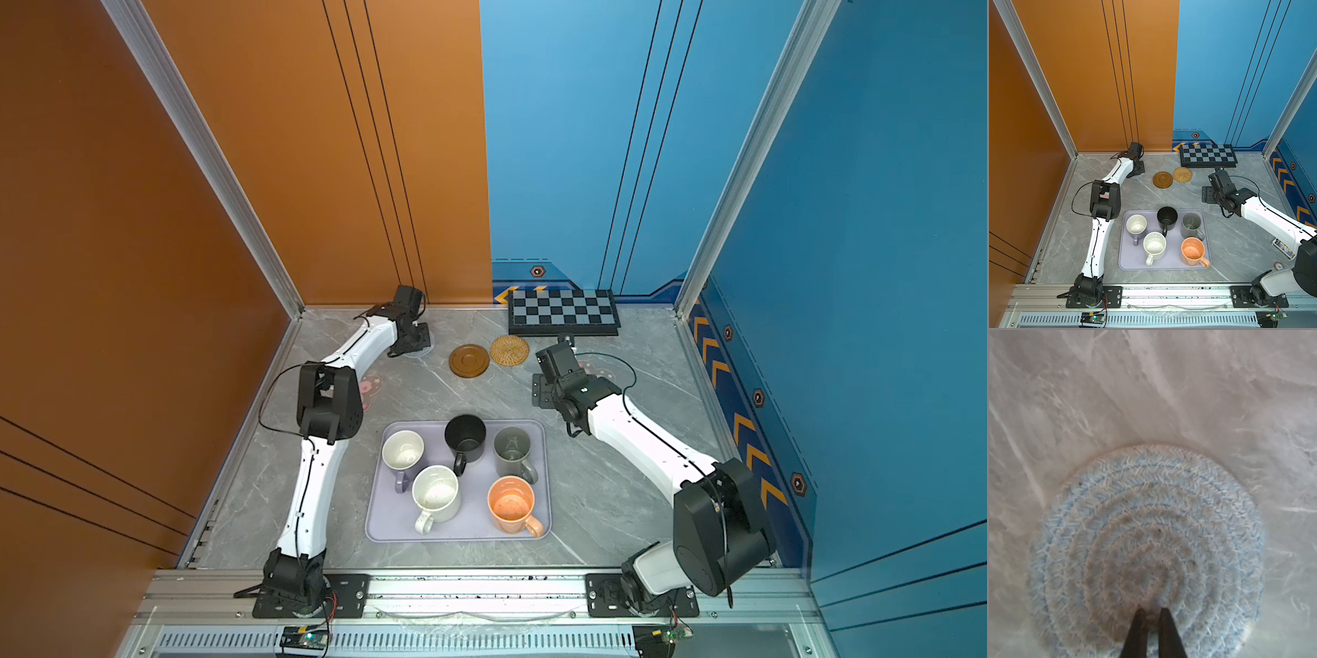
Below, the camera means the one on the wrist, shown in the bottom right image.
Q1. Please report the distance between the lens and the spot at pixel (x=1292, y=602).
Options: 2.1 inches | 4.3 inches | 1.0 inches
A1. 4.3 inches

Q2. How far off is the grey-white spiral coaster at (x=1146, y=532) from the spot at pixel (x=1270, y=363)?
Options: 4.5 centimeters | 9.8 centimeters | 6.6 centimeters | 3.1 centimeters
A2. 9.8 centimeters

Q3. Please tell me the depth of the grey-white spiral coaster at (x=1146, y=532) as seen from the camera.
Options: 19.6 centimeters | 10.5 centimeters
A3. 10.5 centimeters

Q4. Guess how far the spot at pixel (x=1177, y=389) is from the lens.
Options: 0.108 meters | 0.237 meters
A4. 0.108 meters

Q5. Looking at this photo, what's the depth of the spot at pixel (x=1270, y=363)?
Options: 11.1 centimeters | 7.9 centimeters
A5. 11.1 centimeters

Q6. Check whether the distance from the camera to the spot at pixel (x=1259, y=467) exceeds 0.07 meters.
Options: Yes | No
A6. Yes

